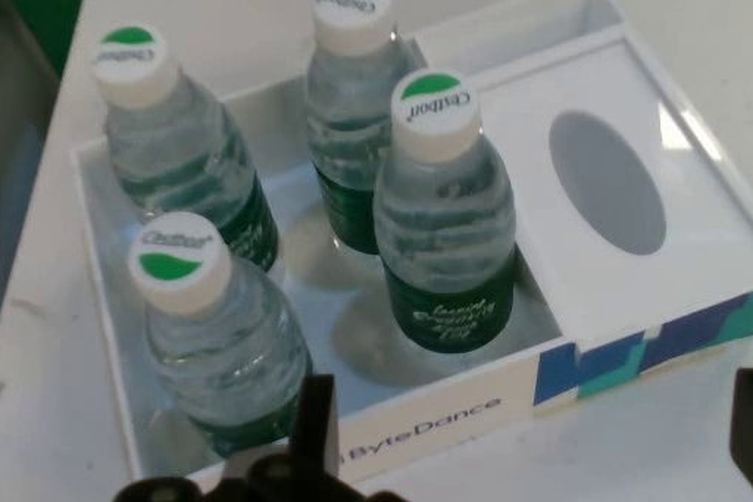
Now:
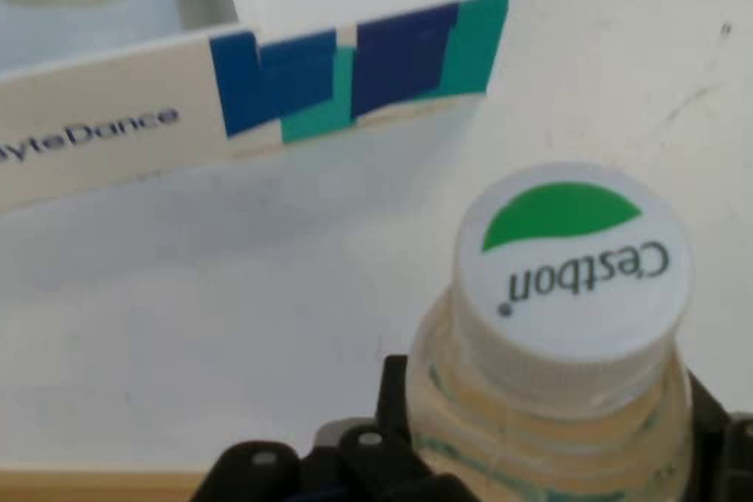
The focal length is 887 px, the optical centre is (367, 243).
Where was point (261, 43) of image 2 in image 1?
[581, 349]
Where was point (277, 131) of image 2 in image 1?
[573, 393]
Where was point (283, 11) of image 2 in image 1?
[595, 318]
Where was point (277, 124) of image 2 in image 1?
[575, 389]
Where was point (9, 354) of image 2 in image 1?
out of view
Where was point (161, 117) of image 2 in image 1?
[487, 404]
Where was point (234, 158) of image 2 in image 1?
[534, 417]
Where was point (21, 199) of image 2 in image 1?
[366, 475]
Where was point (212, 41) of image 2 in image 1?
[542, 354]
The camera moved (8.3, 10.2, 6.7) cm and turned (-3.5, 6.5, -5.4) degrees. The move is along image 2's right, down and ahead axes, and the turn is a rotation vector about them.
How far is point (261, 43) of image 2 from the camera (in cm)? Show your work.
Same point in image 1: (581, 349)
Lens distortion: small
With the camera's turn undone = (581, 349) rotated by (3.5, -6.5, 5.4) degrees = (468, 307)
Shift in y = 307 − 43 = 264 px
Pixels from centre = 307 − 243 = 64 px
Depth = (focal length × move down − pixels from centre × move ahead) / shift = (887 × 10.2 − 64 × 6.7) / 264 = (9047.4 − 428.8) / 264 = 8618.6 / 264 = 32.6 cm
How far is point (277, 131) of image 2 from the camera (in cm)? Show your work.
Same point in image 1: (573, 393)
Lens distortion: small
With the camera's turn undone = (573, 393) rotated by (3.5, -6.5, 5.4) degrees = (456, 349)
Shift in y = 349 − 131 = 218 px
Pixels from centre = 349 − 243 = 106 px
Depth = (focal length × move down − pixels from centre × move ahead) / shift = (887 × 10.2 − 106 × 6.7) / 218 = (9047.4 − 710.2) / 218 = 8337.2 / 218 = 38.2 cm
